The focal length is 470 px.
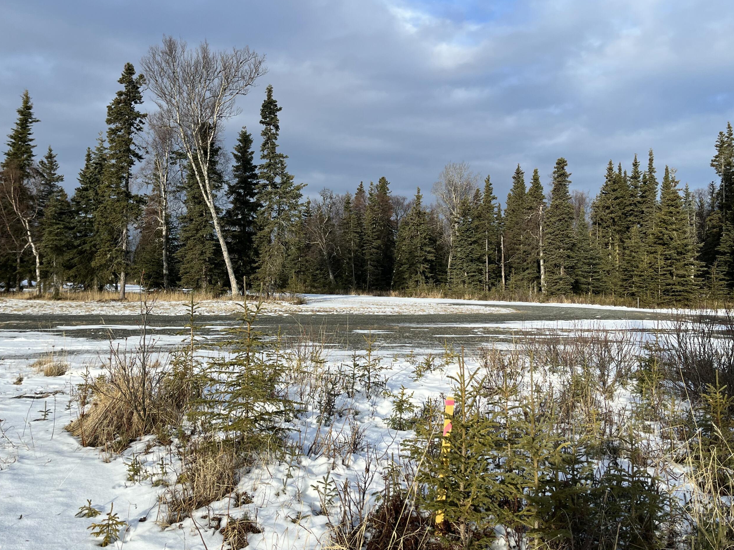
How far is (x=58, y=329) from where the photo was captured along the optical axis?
555 inches

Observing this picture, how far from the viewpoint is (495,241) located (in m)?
52.3

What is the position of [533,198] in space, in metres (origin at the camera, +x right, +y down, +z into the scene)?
(18.55, -8.60, 52.12)

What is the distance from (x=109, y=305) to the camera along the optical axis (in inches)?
947

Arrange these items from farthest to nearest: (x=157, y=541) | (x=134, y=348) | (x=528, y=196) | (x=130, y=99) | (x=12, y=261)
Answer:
(x=528, y=196)
(x=12, y=261)
(x=130, y=99)
(x=134, y=348)
(x=157, y=541)

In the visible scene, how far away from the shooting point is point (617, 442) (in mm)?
4980

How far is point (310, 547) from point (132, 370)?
3.33 m

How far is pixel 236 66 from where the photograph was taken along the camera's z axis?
26031 millimetres

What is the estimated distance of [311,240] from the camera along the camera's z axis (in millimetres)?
56295

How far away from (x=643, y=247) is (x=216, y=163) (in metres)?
34.8

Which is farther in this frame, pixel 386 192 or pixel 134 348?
pixel 386 192

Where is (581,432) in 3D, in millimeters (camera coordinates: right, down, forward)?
(2219, 1624, 4898)

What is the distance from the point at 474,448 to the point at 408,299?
34.8m

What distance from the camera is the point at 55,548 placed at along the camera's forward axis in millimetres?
3213

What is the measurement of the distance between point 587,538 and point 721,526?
2.54ft

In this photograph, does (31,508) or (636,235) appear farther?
(636,235)

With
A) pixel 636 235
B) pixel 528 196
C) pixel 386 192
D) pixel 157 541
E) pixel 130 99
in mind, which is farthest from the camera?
pixel 386 192

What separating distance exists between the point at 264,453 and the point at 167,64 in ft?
87.0

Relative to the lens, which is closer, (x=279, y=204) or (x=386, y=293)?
(x=279, y=204)

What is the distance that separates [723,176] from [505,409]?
6099 centimetres

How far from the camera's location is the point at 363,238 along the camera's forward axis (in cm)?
5527

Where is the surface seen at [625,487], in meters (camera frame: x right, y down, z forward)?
(1.71, 1.40, 3.14)

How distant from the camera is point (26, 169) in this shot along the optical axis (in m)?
35.8
